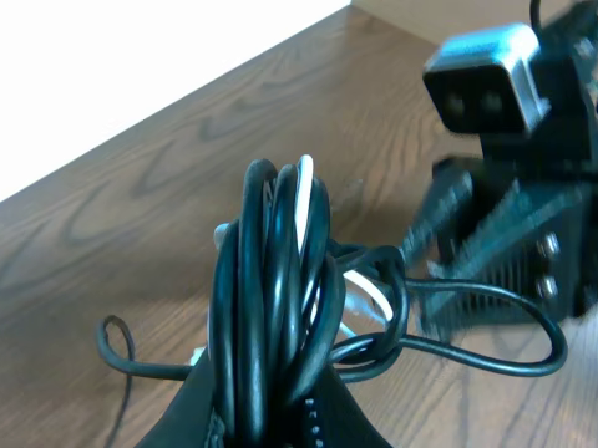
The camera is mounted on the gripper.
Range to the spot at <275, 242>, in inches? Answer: 3.1 inches.
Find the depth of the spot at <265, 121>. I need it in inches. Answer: 24.9 inches.
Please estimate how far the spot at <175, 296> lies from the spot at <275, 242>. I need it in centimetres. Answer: 38.1 centimetres.
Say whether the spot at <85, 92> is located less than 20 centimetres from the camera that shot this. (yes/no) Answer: No.
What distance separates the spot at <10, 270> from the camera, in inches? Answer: 16.2 inches.
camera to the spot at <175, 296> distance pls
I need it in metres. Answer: 0.429 metres.
